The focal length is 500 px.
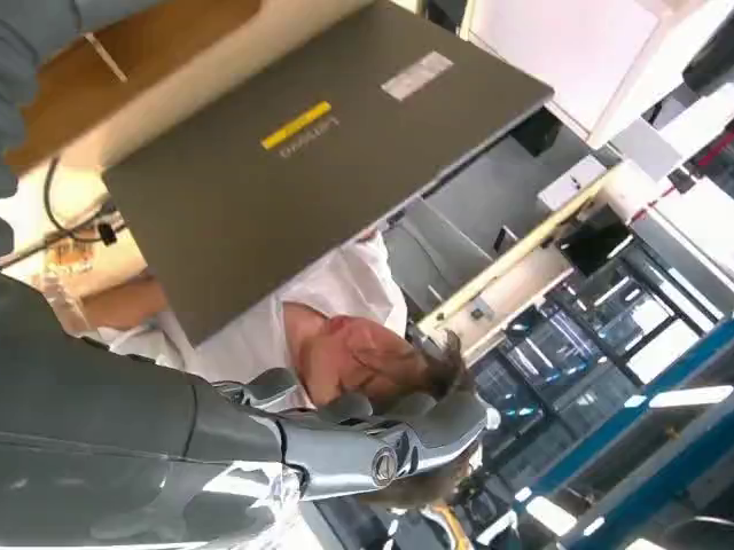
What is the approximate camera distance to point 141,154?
0.48 metres

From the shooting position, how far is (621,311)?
5299mm

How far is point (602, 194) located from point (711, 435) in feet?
6.18

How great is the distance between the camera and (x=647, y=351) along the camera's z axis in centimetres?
518.3

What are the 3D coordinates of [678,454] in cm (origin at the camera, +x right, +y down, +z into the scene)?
(209.4, 121.1, 337.2)

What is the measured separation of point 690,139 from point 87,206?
510.6 centimetres

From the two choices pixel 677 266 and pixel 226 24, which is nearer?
pixel 226 24

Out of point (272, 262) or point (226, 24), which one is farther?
point (272, 262)

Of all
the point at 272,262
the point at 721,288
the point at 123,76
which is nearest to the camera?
the point at 123,76

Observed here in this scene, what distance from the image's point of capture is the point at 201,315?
0.37 meters

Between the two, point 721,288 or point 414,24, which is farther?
point 721,288

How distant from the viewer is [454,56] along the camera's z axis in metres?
0.46

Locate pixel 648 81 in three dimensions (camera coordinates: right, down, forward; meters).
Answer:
(0.320, -0.220, 0.572)

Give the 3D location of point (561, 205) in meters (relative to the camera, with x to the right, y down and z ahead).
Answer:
(1.020, -0.365, 2.642)

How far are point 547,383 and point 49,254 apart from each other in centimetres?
559.6

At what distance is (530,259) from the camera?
300.3 centimetres

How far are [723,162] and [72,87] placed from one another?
6.12 meters

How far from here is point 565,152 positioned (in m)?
2.92

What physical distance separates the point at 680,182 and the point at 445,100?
5.75m

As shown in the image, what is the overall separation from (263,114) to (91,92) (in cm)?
20.1

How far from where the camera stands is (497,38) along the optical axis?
68.7 centimetres

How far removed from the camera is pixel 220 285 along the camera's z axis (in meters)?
0.38

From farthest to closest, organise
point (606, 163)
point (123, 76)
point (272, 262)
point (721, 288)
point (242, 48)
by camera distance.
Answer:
point (721, 288)
point (606, 163)
point (242, 48)
point (272, 262)
point (123, 76)
